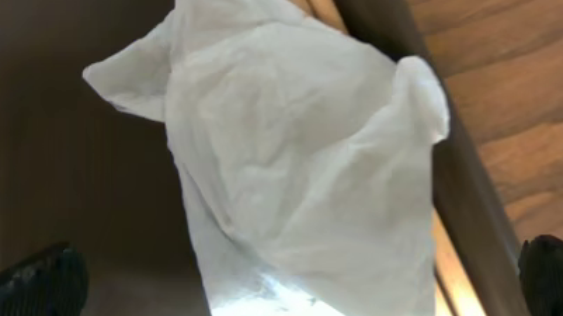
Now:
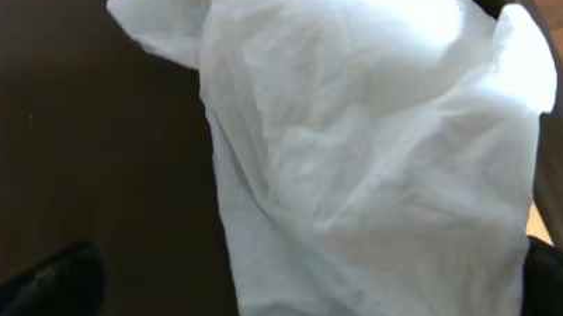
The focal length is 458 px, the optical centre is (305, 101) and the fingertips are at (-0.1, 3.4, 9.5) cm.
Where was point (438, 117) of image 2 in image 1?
[354, 149]
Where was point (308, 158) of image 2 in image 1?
[257, 190]
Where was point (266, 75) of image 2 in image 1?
[219, 125]
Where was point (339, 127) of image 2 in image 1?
[280, 163]
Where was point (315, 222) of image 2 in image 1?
[267, 241]
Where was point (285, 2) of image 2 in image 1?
[231, 65]
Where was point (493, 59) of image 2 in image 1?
[394, 102]
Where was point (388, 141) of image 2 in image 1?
[318, 171]
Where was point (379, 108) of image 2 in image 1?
[310, 146]
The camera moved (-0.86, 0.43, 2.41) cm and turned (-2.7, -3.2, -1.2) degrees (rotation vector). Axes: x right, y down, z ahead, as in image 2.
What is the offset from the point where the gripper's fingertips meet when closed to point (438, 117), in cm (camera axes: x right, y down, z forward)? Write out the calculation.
In image 1: (354, 149)
Lens distortion: small
With the camera's turn undone = (354, 149) rotated by (2.7, 3.2, 1.2) degrees = (379, 129)
Shift in x = 379 - 438 = -59 px
Pixels from centre = 379 - 305 = 74 px
Depth = (focal length * move right - pixels from centre * move ahead) / shift = (458 * (-0.86) - 74 * 2.41) / (-59) = (-393.88 - 178.34) / (-59) = -572.22 / (-59) = 9.7 cm
Right of the camera = (x - centre x) * depth / focal length = (438 - 305) * 9.7 / 458 = 2.8 cm
Down from the camera = (y - centre y) * depth / focal length = (117 - 101) * 9.7 / 458 = 0.3 cm
Offset = (right, down, depth) - fingertips = (2.8, 0.3, 9.7) - (-0.1, 3.4, 9.5) = (2.9, -3.1, 0.2) cm
Between the fingers? no
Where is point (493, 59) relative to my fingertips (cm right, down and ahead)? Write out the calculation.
In image 1: (394, 102)
Lens distortion: small
With the camera's turn undone = (394, 102) rotated by (2.7, 3.2, 1.2) degrees = (421, 82)
Shift in x = 421 - 493 = -72 px
Pixels from centre = 421 - 305 = 116 px
Depth = (focal length * move right - pixels from centre * move ahead) / shift = (458 * (-0.86) - 116 * 2.41) / (-72) = (-393.88 - 279.56) / (-72) = -673.44 / (-72) = 9.4 cm
Right of the camera = (x - centre x) * depth / focal length = (493 - 305) * 9.4 / 458 = 3.9 cm
Down from the camera = (y - centre y) * depth / focal length = (59 - 101) * 9.4 / 458 = -0.9 cm
Offset = (right, down, depth) - fingertips = (3.9, -0.9, 9.4) - (-0.1, 3.4, 9.5) = (4.0, -4.3, -0.1) cm
Between the fingers? no
